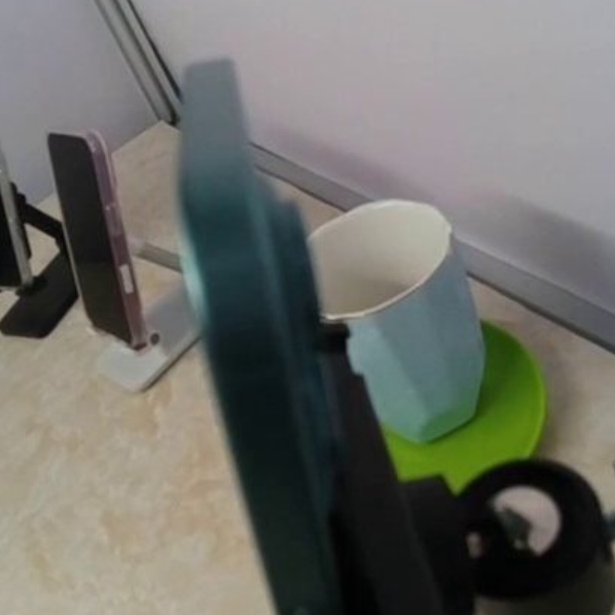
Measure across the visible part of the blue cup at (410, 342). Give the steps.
Actual size ≈ 12.5 cm
Opposite edges: (366, 204), (440, 436)
Apparent size = √((440 − 366)² + (436 − 204)²) = 244 px
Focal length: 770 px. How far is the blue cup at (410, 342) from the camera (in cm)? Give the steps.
Depth = focal length × actual size / apparent size = 770 × 12.5 / 244 = 39.4 cm
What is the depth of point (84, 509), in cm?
46.1
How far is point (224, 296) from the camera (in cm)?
6.2
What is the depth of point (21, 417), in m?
0.555
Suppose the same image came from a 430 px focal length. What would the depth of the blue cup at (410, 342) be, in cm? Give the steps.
Depth = focal length × actual size / apparent size = 430 × 12.5 / 244 = 22.0 cm
